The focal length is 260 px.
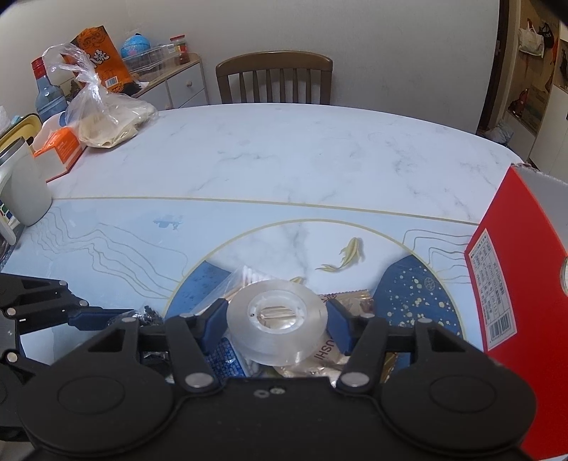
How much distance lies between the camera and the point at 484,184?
281 millimetres

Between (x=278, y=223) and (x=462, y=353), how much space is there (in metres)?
0.196

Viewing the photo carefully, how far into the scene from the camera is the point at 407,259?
0.207 m

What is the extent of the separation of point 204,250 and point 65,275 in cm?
17.8

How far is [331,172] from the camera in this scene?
29.3 cm

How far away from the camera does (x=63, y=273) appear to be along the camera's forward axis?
226 millimetres

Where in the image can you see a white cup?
(25, 184)

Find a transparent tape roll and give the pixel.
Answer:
(277, 326)

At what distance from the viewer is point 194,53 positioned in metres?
0.852

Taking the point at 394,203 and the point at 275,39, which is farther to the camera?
the point at 275,39

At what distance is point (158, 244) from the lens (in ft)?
0.769

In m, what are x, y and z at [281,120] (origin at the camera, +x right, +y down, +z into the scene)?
(0.006, -0.205, 0.391)

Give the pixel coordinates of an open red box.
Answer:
[515, 284]

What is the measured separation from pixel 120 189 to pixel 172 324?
304 mm

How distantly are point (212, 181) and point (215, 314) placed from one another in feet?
0.707

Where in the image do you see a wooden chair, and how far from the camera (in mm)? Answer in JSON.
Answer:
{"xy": [274, 61], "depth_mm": 799}

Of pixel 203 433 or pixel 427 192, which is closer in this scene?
pixel 203 433

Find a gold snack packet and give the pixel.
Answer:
(355, 301)

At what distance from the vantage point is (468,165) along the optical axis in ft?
1.015

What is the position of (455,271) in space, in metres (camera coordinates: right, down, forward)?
(0.157, 0.022, 0.196)

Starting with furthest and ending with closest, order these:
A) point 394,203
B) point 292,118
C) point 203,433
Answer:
point 292,118
point 394,203
point 203,433

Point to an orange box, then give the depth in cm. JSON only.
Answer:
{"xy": [60, 149], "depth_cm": 34.6}

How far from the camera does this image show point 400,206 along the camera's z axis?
25.2 centimetres
